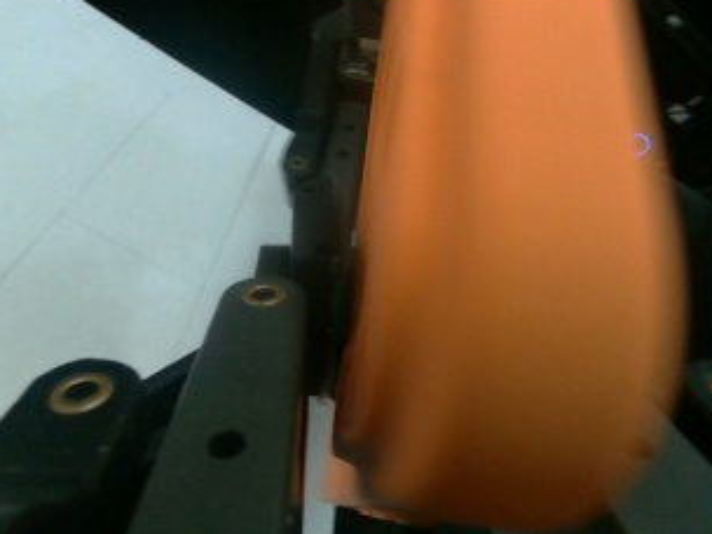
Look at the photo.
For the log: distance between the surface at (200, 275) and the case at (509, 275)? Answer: roughly 291 millimeters
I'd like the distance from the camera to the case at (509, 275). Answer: roughly 49 millimeters
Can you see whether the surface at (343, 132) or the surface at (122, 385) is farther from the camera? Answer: the surface at (343, 132)
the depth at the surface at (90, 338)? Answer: roughly 246 millimeters
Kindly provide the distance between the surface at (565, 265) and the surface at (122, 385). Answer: roughly 54 millimeters
